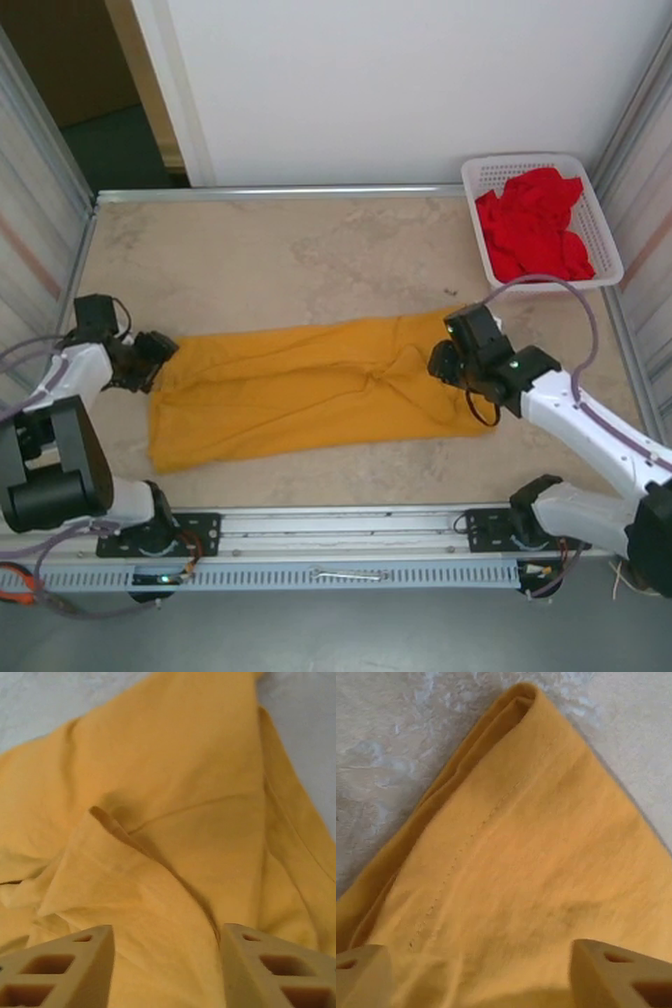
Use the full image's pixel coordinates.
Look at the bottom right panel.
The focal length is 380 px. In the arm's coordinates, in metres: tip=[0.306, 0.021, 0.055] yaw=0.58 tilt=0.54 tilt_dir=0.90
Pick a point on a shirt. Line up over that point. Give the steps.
Shirt: pixel (526, 843)
Spot straight below the gripper: (431, 907)
Error right in the picture ≈ 0.039 m
Error up in the picture ≈ 0.013 m
Picture right, in the arm's axes = (cos(yaw), sin(yaw)) = (cos(0.58), sin(0.58)) = (0.836, 0.548)
Picture up, in the arm's axes = (-sin(yaw), cos(yaw)) = (-0.548, 0.836)
Move = error right × picture right + error up × picture up = 0.039 × (0.836, 0.548) + 0.013 × (-0.548, 0.836) = (0.025, 0.032) m
New position = tip + move = (0.306, 0.021) + (0.025, 0.032) = (0.331, 0.053) m
Distance to move = √(0.025² + 0.032²) = 0.041 m
Lined up to begin with (within 0.02 m)? 0.041 ≥ 0.02, so no
